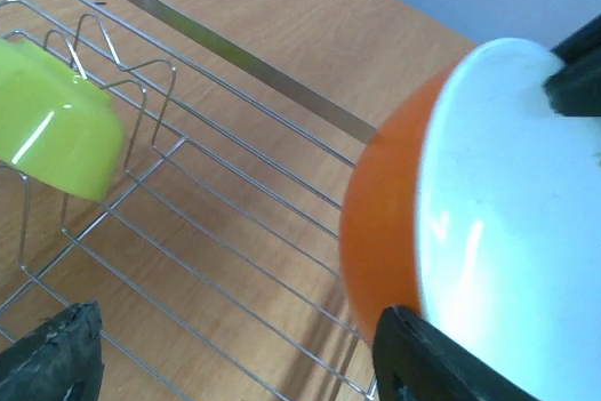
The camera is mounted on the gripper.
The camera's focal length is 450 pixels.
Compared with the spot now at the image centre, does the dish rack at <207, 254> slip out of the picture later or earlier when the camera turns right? Earlier.
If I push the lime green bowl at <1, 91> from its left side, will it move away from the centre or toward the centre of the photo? Toward the centre.
